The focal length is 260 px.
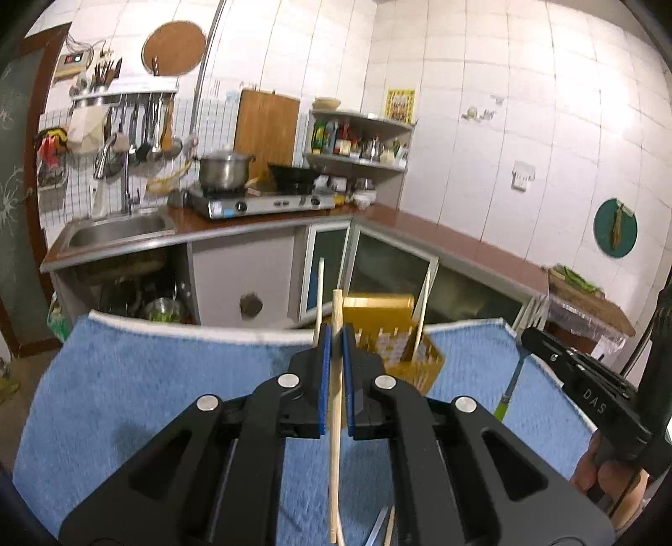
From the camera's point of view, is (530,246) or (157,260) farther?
(530,246)

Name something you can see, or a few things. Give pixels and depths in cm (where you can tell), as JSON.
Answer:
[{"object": "blue towel", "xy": [147, 399], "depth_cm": 26.2}, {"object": "fork", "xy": [510, 387]}, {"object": "chopstick", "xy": [336, 399]}]

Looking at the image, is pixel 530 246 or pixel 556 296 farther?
pixel 530 246

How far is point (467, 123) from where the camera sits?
135.6 cm

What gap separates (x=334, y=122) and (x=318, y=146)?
0.205 metres

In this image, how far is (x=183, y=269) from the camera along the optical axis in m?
0.916

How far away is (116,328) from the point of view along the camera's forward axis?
0.350 m

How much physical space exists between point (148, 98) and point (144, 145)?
257 mm

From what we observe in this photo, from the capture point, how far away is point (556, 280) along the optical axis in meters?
0.959

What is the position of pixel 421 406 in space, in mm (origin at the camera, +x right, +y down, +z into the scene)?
(24, 40, 64)

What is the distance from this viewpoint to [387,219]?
1.500 meters

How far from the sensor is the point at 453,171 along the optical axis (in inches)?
59.99

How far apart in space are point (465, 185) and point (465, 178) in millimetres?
45

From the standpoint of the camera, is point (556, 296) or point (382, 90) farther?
point (382, 90)

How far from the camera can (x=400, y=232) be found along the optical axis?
50.83 inches

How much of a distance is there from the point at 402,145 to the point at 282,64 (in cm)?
101.9

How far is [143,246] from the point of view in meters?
0.709

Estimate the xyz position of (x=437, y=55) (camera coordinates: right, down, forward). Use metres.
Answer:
(0.745, -1.553, 1.307)
